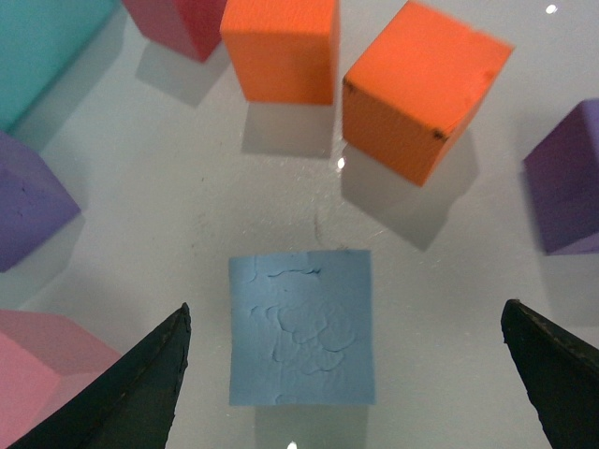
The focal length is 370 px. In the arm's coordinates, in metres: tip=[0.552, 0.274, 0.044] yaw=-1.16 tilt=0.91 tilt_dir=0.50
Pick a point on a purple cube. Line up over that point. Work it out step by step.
Purple cube: at (562, 166)
Spot straight below the gripper: (333, 333)
Offset right in the picture ≈ 0.118 m
Offset up in the picture ≈ 0.084 m
Picture right, in the arm's axes = (cos(yaw), sin(yaw)) = (cos(-1.16), sin(-1.16)) = (0.399, -0.917)
Picture up, in the arm's axes = (-sin(yaw), cos(yaw)) = (0.917, 0.399)
Move = offset right × picture right + offset up × picture up = 0.118 × (0.399, -0.917) + 0.084 × (0.917, 0.399) = (0.124, -0.075) m
Target = tip + move = (0.552, 0.274) + (0.124, -0.075) = (0.676, 0.199) m
Length of the move = √(0.124² + (-0.075)²) = 0.145 m
Lined up already (within 0.02 m)? 0.145 ≥ 0.02, so no
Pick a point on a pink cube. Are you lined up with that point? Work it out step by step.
Pink cube: at (51, 357)
Spot straight below the gripper: (333, 333)
Offset right in the picture ≈ -0.123 m
Offset up in the picture ≈ -0.011 m
Picture right, in the arm's axes = (cos(yaw), sin(yaw)) = (cos(-1.16), sin(-1.16)) = (0.399, -0.917)
Picture up, in the arm's axes = (-sin(yaw), cos(yaw)) = (0.917, 0.399)
Move = offset right × picture right + offset up × picture up = -0.123 × (0.399, -0.917) + (-0.011) × (0.917, 0.399) = (-0.059, 0.108) m
Target = tip + move = (0.552, 0.274) + (-0.059, 0.108) = (0.493, 0.382) m
Length of the move = √((-0.059)² + 0.108²) = 0.123 m
Lined up (within 0.02 m)? 0.123 ≥ 0.02, so no
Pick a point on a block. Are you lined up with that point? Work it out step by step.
Block: at (416, 86)
Spot straight below the gripper: (333, 333)
Offset right in the picture ≈ 0.044 m
Offset up in the picture ≈ 0.116 m
Picture right, in the arm's axes = (cos(yaw), sin(yaw)) = (cos(-1.16), sin(-1.16)) = (0.399, -0.917)
Picture up, in the arm's axes = (-sin(yaw), cos(yaw)) = (0.917, 0.399)
Move = offset right × picture right + offset up × picture up = 0.044 × (0.399, -0.917) + 0.116 × (0.917, 0.399) = (0.124, 0.006) m
Target = tip + move = (0.552, 0.274) + (0.124, 0.006) = (0.676, 0.280) m
Length of the move = √(0.124² + 0.006²) = 0.124 m
Lined up (within 0.02 m)? 0.124 ≥ 0.02, so no
